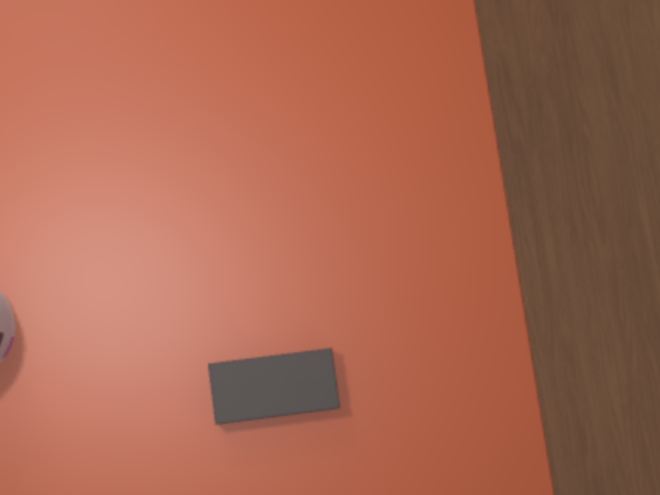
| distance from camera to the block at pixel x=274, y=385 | 66.5 centimeters |
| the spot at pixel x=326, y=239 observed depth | 71.1 centimeters |
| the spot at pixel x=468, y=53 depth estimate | 74.4 centimeters |
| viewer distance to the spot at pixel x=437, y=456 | 69.9 centimeters |
